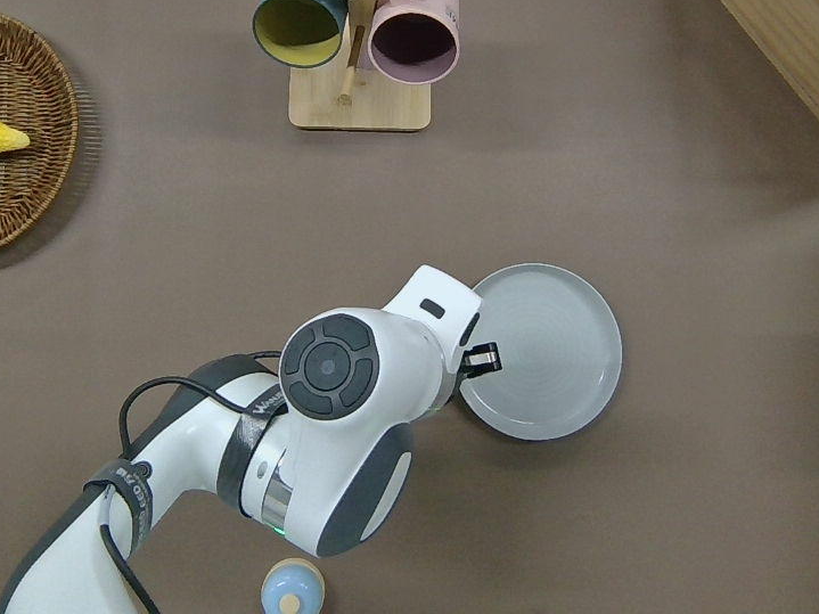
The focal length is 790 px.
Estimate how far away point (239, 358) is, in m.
0.616
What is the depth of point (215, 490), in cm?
57.7
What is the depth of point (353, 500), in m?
0.533
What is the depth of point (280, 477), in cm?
54.0
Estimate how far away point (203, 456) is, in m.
0.567
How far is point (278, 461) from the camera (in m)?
0.548
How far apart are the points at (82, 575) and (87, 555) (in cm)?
1.6
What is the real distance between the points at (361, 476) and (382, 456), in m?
0.019
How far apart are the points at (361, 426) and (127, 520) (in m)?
0.159
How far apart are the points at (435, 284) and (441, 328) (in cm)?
3.9
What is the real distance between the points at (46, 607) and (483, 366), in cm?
43.8
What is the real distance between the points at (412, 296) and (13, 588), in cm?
34.5
